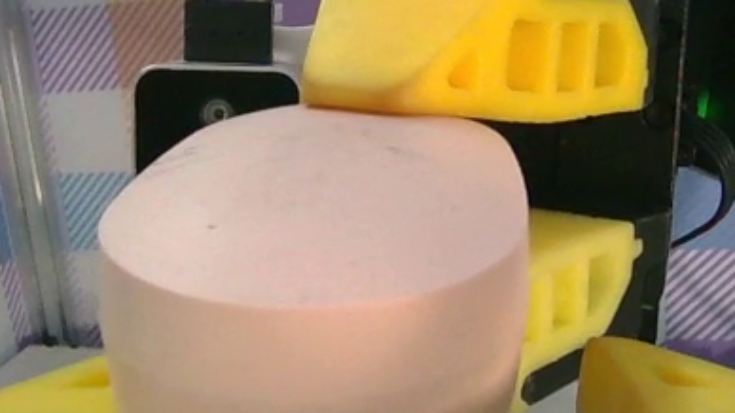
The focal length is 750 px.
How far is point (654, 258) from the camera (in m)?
0.144
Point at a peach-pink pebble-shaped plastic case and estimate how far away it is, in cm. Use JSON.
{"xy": [313, 269], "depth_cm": 5.9}
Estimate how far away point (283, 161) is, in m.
0.075
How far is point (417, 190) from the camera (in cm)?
7.1
